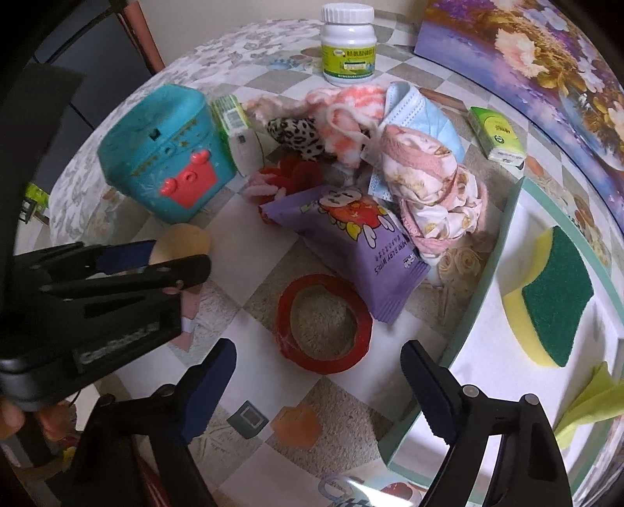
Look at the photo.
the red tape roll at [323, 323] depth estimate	14.4 cm
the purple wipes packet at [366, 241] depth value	11.3 cm
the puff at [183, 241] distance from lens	14.3 cm
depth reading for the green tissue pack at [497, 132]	15.0 cm
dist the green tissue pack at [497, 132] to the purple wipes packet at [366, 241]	19.7 cm
